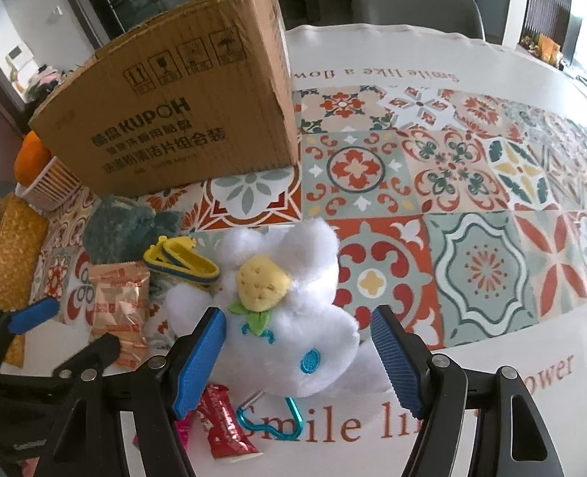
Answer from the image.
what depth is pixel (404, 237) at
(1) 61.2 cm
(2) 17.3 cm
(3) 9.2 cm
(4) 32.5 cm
2
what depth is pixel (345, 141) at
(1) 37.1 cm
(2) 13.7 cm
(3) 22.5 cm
3
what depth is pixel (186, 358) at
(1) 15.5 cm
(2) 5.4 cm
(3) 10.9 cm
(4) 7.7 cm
4
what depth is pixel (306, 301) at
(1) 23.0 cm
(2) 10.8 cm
2
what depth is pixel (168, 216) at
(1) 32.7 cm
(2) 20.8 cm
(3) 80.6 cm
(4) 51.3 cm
2
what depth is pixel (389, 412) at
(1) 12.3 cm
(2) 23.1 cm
1
